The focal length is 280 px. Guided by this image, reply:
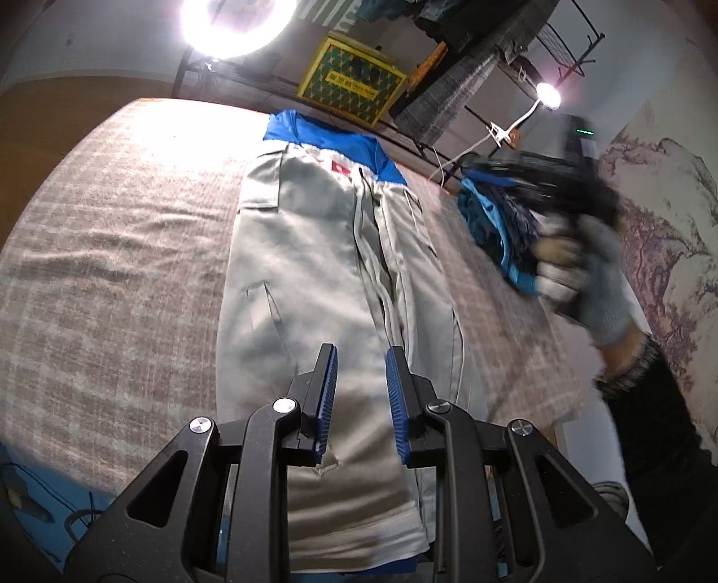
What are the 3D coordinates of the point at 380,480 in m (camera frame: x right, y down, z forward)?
(0.015, 0.150, 0.175)

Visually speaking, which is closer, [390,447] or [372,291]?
[390,447]

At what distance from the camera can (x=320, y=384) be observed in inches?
3.66

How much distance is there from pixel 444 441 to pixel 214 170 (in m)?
0.399

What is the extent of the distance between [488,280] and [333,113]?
86.4 cm

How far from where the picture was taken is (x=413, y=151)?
45.90 inches

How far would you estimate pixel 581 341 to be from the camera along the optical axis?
37.17 inches

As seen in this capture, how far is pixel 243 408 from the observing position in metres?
0.178

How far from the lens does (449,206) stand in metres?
0.677

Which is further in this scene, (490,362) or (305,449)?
(490,362)

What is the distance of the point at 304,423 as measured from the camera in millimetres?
76

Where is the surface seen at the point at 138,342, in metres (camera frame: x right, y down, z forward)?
(-0.186, 0.050, 0.176)

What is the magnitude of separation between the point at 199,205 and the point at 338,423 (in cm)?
28.0

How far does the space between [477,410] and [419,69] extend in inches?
45.12

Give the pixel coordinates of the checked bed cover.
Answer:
[112,268]

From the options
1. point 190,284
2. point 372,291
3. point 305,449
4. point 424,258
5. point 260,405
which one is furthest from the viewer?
point 424,258

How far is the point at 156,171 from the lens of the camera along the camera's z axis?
28.2 cm

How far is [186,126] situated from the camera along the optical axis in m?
0.357
